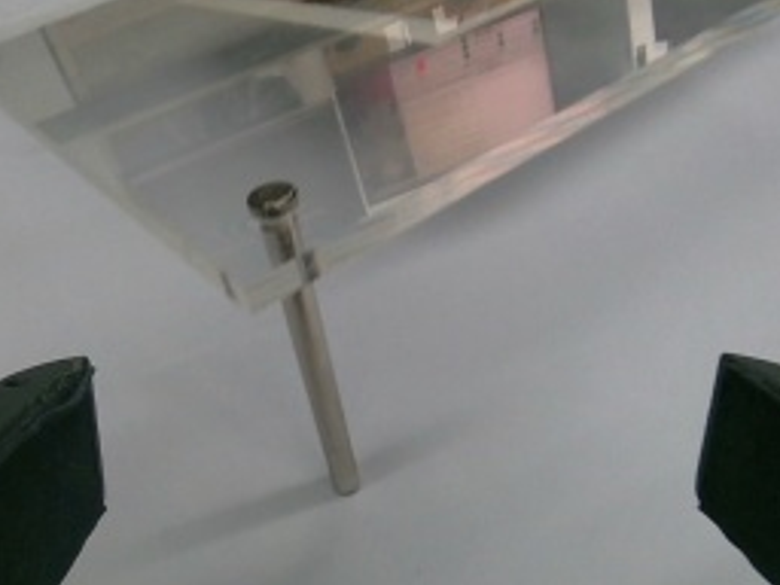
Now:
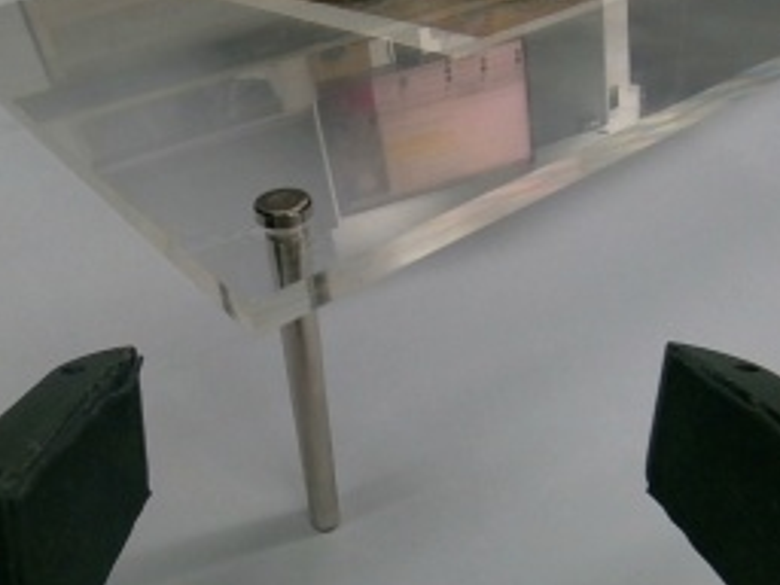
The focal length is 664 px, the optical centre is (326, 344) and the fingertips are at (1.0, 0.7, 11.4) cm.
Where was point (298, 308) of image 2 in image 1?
[291, 285]
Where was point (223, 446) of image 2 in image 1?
[245, 424]
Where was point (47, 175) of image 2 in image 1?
[75, 191]
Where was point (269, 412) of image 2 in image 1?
[286, 390]
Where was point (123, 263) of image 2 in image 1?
[149, 267]
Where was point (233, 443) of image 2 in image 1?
[253, 421]
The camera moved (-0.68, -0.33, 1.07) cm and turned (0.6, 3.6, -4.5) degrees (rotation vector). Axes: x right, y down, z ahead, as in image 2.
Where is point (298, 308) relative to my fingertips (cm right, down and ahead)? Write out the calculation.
In image 1: (291, 285)
Lens distortion: small
With the camera's turn undone = (291, 285) rotated by (-0.6, -3.6, 4.5) degrees = (254, 287)
Parallax in x = 254 - 298 = -44 px
Pixels from centre = 254 - 326 = -72 px
Depth = (focal length * move right - pixels from centre * move ahead) / parallax = (664 * (-0.68) - (-72) * 1.07) / (-44) = (-451.52 - (-77.04)) / (-44) = -374.48 / (-44) = 8.5 cm
Right of the camera = (x - centre x) * depth / focal length = (298 - 326) * 8.5 / 664 = -0.4 cm
Down from the camera = (y - centre y) * depth / focal length = (308 - 344) * 8.5 / 664 = -0.5 cm
Offset = (right, down, depth) - fingertips = (-0.4, -0.5, 8.5) - (1.0, 0.7, 11.4) = (-1.4, -1.2, -2.9) cm
Would the fingertips close on that exact spot? no
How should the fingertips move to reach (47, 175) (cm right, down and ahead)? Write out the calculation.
In image 1: (75, 191)
Lens distortion: small
With the camera's turn undone = (75, 191) rotated by (-0.6, -3.6, 4.5) degrees = (40, 173)
Parallax in x = 40 - 47 = -7 px, too small to triangulate
Depth by eye: about 19.9 cm
Right of the camera = (x - centre x) * depth / focal length = (47 - 326) * 19.9 / 664 = -8.4 cm
Down from the camera = (y - centre y) * depth / focal length = (175 - 344) * 19.9 / 664 = -5.1 cm
Offset = (right, down, depth) - fingertips = (-8.4, -5.1, 19.9) - (1.0, 0.7, 11.4) = (-9.4, -5.8, 8.5) cm
Would the fingertips close on that exact spot? no
